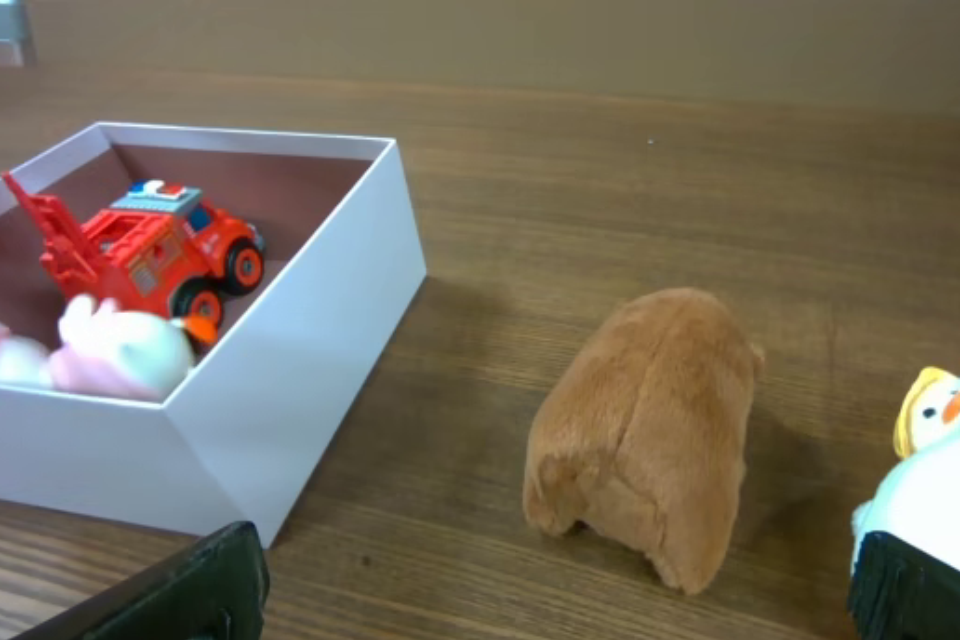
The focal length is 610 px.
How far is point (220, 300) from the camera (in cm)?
35.5
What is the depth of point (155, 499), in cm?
23.4
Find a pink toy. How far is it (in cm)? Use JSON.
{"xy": [125, 354], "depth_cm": 27.2}
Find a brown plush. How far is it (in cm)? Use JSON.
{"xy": [635, 462], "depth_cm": 19.5}
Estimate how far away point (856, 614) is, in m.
0.094
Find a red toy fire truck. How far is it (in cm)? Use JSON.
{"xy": [162, 252], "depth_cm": 31.0}
